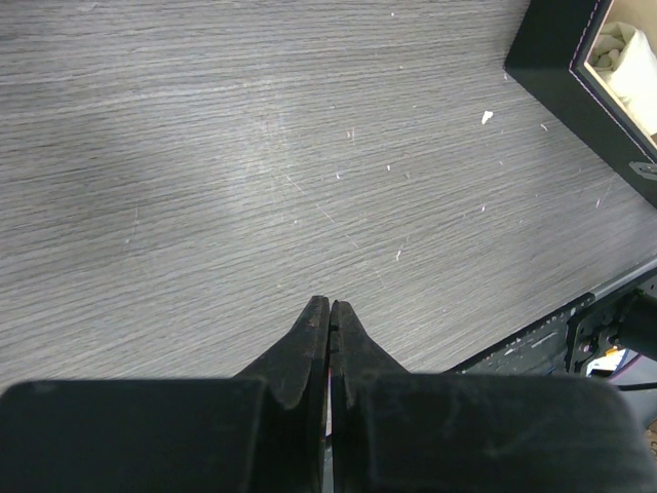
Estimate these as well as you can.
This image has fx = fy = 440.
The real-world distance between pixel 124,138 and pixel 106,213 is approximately 0.032 m.
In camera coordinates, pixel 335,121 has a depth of 0.225 m.
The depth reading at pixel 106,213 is 0.182 m.
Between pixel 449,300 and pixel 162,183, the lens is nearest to pixel 162,183.
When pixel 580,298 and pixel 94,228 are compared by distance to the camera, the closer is pixel 94,228.
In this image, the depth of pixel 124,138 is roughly 0.177 m.
